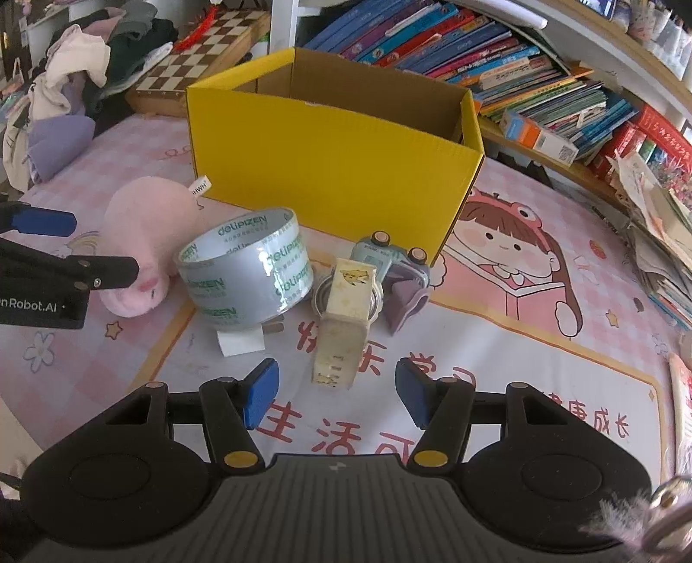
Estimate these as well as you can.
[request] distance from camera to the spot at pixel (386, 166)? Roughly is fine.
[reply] 0.22 m
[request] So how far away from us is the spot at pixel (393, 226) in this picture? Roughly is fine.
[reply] 0.26 m
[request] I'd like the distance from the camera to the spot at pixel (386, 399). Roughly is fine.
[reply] 0.20 m
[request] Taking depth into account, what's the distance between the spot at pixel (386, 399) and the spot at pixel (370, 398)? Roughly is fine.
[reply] 0.01 m
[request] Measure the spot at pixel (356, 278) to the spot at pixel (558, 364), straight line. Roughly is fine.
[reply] 0.21 m
